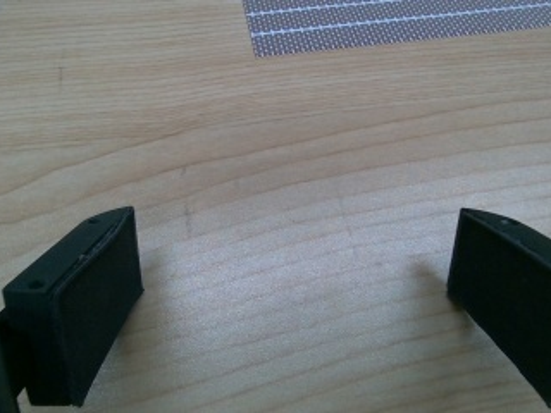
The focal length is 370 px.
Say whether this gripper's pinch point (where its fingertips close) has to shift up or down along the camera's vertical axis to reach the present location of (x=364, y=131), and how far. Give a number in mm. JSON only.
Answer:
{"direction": "up", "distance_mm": 32}

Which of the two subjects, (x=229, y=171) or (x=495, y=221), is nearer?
(x=495, y=221)

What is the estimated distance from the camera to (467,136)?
128 millimetres

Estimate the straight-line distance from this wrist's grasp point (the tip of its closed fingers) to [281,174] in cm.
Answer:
1.8

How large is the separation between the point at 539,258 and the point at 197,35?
13.6 centimetres

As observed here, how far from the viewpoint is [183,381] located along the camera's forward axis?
0.091 metres

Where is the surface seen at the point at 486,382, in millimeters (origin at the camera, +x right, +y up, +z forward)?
(52, -44, 94)

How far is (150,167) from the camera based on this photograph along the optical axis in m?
0.118

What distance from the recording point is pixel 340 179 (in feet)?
0.390

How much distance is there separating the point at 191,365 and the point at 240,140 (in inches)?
2.78

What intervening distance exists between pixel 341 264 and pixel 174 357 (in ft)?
0.167

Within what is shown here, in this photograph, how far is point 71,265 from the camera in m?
0.064

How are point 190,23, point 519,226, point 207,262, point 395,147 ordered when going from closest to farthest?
1. point 519,226
2. point 207,262
3. point 395,147
4. point 190,23

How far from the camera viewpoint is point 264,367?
3.66 inches

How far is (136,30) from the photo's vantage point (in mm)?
148

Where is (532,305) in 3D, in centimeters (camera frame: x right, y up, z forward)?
(4.7, -1.8, 7.0)

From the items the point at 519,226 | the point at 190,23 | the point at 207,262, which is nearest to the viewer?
the point at 519,226

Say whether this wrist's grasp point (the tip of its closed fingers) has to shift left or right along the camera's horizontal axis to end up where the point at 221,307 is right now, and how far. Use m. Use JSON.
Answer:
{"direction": "left", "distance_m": 0.020}

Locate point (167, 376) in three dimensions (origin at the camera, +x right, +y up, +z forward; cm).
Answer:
(-2.7, -4.2, 9.1)

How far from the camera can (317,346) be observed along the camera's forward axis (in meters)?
0.096

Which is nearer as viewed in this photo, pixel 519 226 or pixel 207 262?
pixel 519 226

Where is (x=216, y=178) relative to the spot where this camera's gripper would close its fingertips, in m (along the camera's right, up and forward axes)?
(-0.025, 0.015, 0.005)

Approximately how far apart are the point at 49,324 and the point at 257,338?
0.052m

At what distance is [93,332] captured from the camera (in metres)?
0.069

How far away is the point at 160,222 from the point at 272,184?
36 mm
